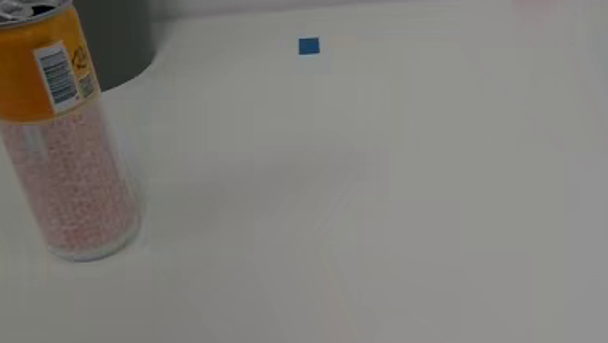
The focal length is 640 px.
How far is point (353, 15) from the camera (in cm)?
63.3
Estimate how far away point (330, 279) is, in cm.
32.8
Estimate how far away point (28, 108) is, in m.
0.29
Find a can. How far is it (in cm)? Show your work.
Pixel: (32, 63)
Edge pixels: (3, 138), (101, 106)
Size in pixels = √((101 - 3)² + (138 - 106)²) = 103 px
True size ≈ 4.8 cm
Distance = focal length × true size / size in pixels = 640 × 4.8 / 103 = 29.8 cm
